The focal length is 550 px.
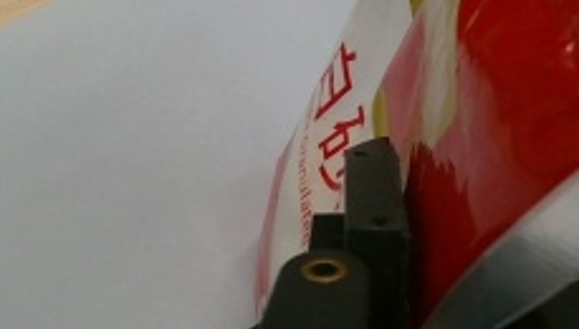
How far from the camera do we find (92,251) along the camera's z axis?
0.234 m

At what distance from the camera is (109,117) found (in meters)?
0.264

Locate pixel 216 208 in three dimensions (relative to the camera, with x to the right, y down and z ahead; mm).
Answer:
(-32, 20, 249)

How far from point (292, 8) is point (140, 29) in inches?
3.22

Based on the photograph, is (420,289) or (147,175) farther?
(147,175)

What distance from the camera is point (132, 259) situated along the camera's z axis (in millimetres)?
234

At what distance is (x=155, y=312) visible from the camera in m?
0.225

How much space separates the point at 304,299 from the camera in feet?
0.227

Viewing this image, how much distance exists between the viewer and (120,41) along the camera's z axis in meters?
0.285

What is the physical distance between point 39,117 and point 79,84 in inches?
0.94

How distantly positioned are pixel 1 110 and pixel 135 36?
0.071m

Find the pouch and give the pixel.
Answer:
[499,64]

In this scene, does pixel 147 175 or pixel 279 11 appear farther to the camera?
pixel 279 11

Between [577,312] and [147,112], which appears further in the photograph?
[147,112]

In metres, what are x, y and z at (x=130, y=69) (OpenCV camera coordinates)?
(-0.076, -0.046, 0.278)

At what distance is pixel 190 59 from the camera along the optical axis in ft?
0.938

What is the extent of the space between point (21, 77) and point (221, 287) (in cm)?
13.7

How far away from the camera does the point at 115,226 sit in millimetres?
240
